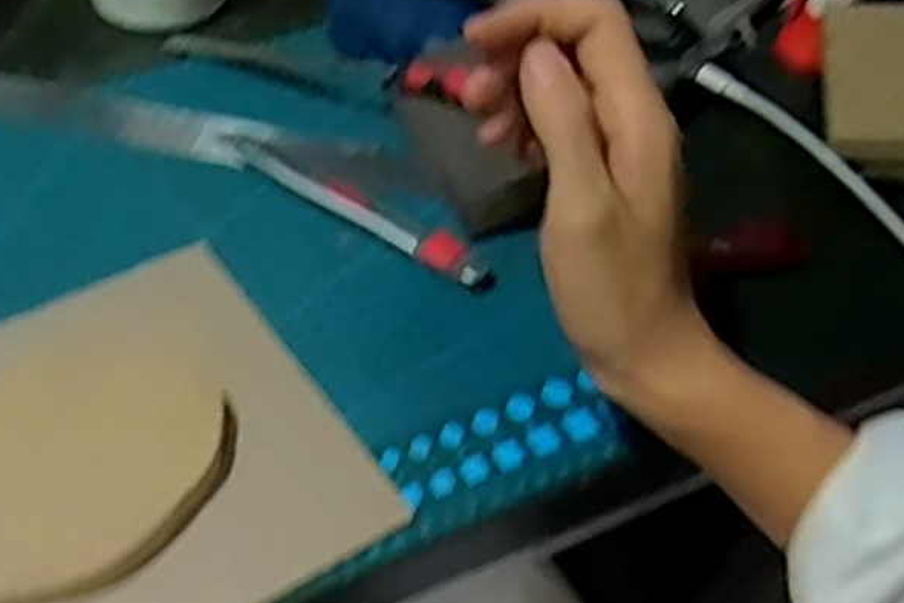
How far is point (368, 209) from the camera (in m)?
0.448
